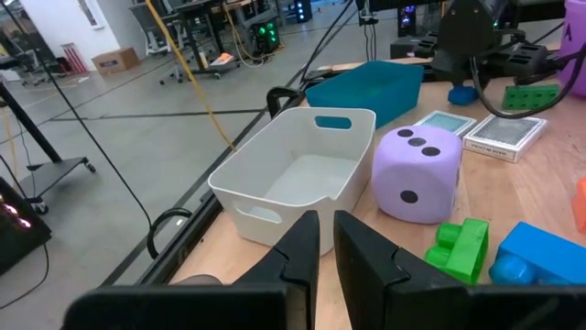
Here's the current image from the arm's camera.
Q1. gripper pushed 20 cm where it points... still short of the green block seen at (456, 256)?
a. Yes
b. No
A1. b

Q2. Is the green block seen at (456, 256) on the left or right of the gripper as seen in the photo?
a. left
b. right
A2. b

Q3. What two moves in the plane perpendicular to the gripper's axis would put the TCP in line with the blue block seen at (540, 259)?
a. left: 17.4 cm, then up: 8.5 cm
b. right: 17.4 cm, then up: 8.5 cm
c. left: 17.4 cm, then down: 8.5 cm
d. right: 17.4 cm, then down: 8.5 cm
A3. d

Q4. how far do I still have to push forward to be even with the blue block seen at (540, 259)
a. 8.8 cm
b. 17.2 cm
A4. a

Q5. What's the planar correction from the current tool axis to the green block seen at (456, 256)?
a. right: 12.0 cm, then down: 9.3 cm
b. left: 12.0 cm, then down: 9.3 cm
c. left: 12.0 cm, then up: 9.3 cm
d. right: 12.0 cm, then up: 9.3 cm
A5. a

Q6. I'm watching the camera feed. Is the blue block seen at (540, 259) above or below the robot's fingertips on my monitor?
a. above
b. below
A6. b

